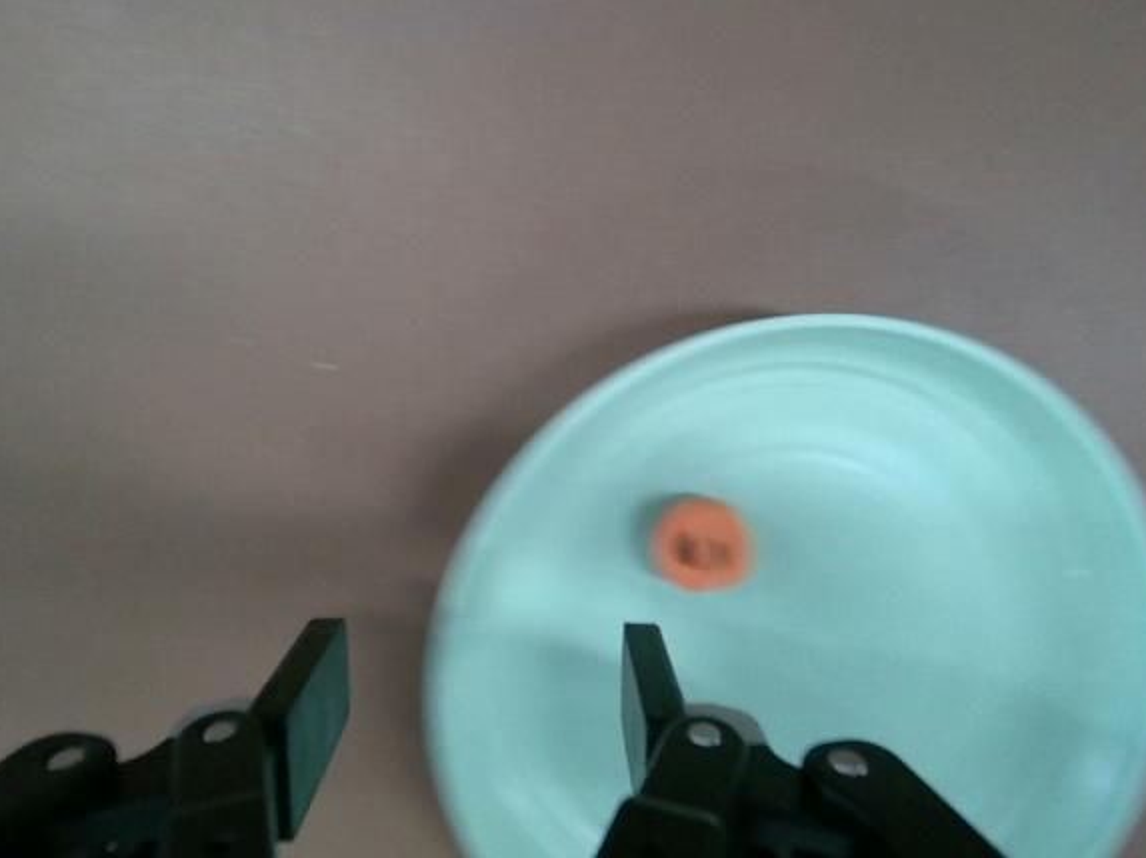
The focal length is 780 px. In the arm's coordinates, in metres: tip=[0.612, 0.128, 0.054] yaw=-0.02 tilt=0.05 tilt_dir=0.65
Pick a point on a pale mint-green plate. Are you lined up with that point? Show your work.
Pale mint-green plate: at (955, 603)
Where the gripper would land: (490, 597)
Offset right in the picture ≈ 0.134 m
Offset up in the picture ≈ -0.011 m
Picture right, in the arm's axes = (cos(yaw), sin(yaw)) = (cos(-0.02), sin(-0.02)) = (1.000, -0.020)
Picture up, in the arm's axes = (-sin(yaw), cos(yaw)) = (0.020, 1.000)
Move = offset right * picture right + offset up * picture up = 0.134 * (1.000, -0.020) + (-0.011) * (0.020, 1.000) = (0.134, -0.014) m
Goal = tip + move = (0.612, 0.128) + (0.134, -0.014) = (0.746, 0.114) m
Length of the move = sqrt(0.134^2 + (-0.014)^2) = 0.135 m
Lined up (within 0.02 m)? 0.135 >= 0.02, so no
